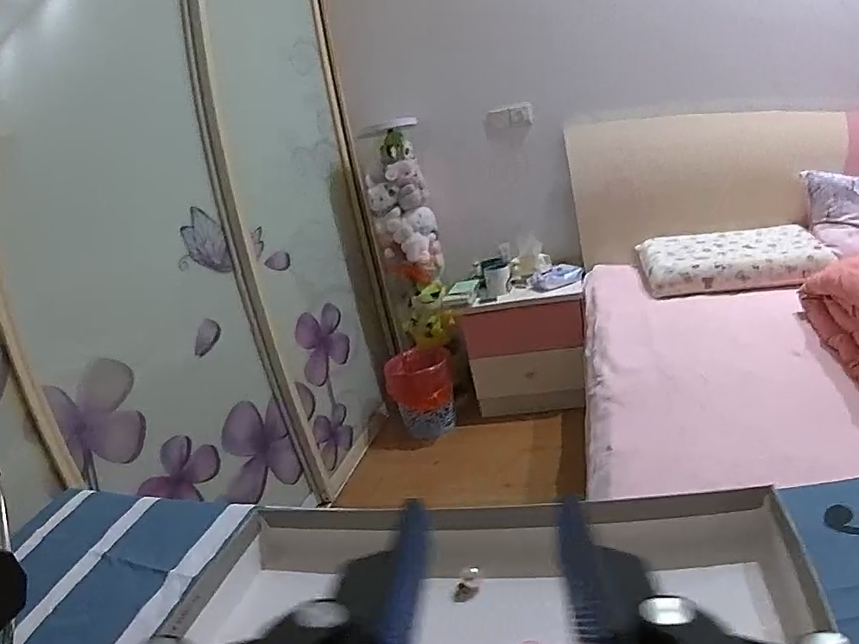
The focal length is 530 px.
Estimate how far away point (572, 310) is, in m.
1.839
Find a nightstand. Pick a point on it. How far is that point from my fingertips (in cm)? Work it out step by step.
Where the fingertips would meet: at (498, 525), depth: about 12.9 cm
Nightstand: at (526, 337), depth: about 192.1 cm
Forward = object depth - fingertip depth = 192.1 - 12.9 = 179.2 cm
Right of the fingertips: about 11.5 cm
Down from the fingertips: about -18.2 cm
Distance = sqrt(forward^2 + right^2 + down^2) = sqrt(179.2^2 + 11.5^2 + (-18.2)^2) = 180.5 cm
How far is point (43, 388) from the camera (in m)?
0.750
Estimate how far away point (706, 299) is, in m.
1.555
